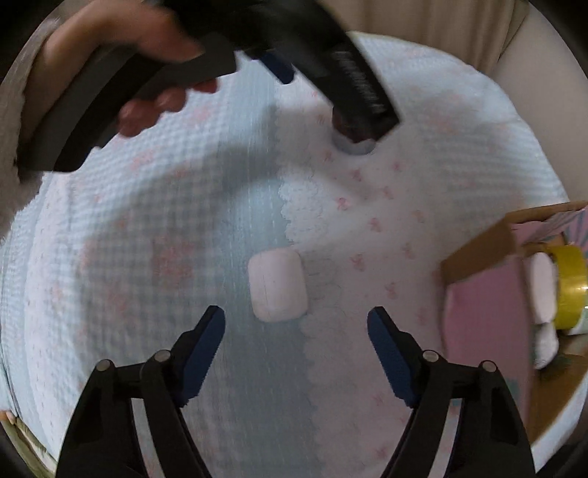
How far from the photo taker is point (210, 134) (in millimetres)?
245

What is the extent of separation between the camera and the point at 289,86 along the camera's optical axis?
268mm

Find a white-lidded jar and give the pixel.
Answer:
[542, 286]

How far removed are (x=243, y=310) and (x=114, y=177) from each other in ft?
0.93

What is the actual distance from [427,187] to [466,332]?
5.87 inches

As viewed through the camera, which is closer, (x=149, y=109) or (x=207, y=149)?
(x=149, y=109)

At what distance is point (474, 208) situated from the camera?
191mm

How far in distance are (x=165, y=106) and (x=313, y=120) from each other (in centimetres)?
19.7

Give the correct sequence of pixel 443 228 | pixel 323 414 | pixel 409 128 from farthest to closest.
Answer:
pixel 409 128, pixel 443 228, pixel 323 414

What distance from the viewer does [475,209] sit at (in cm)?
19.0

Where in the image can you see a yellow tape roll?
[569,286]

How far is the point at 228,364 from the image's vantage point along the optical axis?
167mm

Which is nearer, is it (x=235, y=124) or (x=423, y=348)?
(x=423, y=348)

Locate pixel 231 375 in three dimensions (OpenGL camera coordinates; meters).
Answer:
(-0.053, -0.105, -0.165)

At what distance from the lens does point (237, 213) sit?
0.21 metres

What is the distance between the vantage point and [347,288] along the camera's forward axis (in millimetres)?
184

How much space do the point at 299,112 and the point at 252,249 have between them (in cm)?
18.5

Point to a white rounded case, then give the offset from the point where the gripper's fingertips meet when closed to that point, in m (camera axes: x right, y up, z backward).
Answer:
[278,290], offset (-0.015, 0.005, -0.053)

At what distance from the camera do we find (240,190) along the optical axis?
0.21 meters

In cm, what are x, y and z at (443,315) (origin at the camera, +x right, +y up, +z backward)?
(13.2, -5.7, -16.2)
